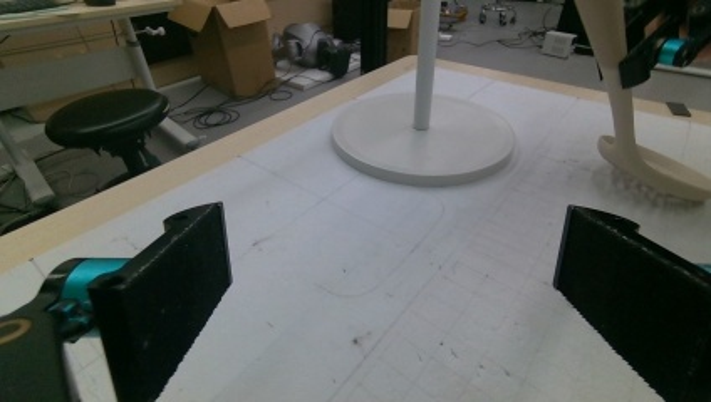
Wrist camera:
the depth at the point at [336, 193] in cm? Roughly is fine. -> 35
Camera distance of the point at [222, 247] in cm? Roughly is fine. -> 9
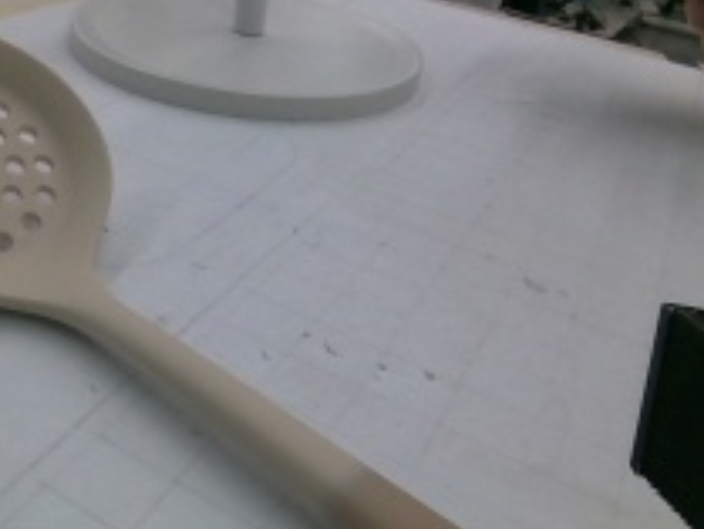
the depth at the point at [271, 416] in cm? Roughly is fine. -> 18
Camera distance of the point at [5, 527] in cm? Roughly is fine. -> 15
